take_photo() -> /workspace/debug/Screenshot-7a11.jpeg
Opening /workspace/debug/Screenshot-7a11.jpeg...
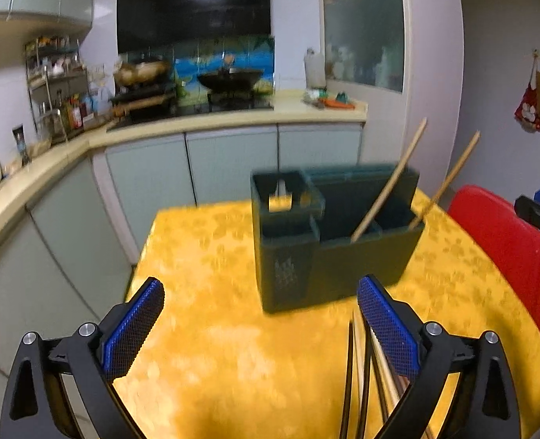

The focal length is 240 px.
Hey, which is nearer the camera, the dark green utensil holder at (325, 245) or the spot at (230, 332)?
Closer: the dark green utensil holder at (325, 245)
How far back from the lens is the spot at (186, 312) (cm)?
Its depth is about 29.2cm.
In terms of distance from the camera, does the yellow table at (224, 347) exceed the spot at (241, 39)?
No.
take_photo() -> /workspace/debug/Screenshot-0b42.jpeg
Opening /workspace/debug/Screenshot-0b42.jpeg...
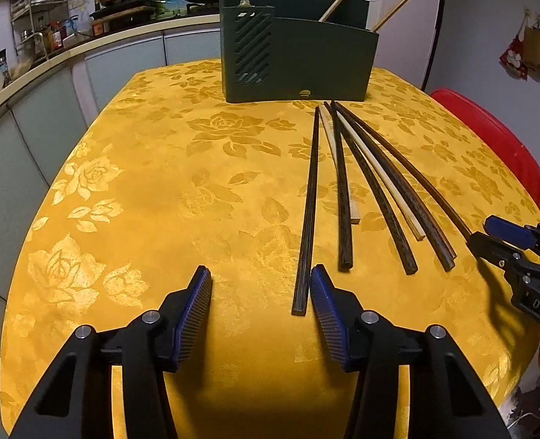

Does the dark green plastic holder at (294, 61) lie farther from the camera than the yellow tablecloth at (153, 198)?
Yes.
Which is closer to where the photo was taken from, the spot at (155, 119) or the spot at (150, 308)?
The closer one is the spot at (150, 308).
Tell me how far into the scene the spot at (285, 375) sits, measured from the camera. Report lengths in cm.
Approximately 9.7cm.
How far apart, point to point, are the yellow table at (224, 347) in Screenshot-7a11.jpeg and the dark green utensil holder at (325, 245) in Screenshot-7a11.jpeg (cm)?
About 16.7cm apart.
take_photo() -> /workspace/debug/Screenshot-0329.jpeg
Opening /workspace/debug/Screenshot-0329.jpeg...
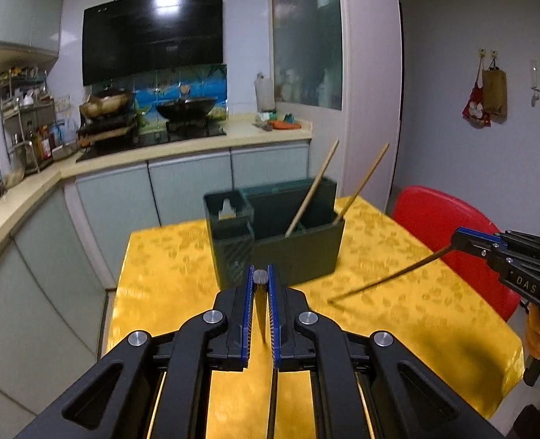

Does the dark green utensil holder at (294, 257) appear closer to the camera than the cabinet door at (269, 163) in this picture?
Yes.
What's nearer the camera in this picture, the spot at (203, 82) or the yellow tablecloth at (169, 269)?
the yellow tablecloth at (169, 269)
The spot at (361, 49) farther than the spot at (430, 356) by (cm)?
About 43.7cm further away.
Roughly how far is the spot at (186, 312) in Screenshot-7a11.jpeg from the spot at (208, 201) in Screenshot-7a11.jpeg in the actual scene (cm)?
The distance is about 77.5cm.
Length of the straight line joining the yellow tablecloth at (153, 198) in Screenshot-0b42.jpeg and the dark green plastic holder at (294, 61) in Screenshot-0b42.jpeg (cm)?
roughly 23.1cm
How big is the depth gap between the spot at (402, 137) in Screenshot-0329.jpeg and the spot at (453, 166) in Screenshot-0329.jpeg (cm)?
The spot at (402, 137) in Screenshot-0329.jpeg sits 45.5cm further back.
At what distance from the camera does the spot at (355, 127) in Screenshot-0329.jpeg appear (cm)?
Close to 84.8cm.
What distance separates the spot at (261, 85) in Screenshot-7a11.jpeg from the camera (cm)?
Its depth is about 126.4cm.
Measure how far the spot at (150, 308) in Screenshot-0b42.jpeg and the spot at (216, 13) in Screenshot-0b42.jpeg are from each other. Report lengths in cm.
I get 108.2cm.
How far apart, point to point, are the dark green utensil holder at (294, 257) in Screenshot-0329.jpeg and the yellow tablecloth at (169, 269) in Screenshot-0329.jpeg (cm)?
It's about 24.7cm.
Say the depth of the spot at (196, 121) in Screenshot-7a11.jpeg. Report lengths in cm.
The depth is 82.2cm.
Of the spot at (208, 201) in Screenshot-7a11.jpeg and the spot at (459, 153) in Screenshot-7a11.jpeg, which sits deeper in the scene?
The spot at (459, 153) in Screenshot-7a11.jpeg, I'd say.
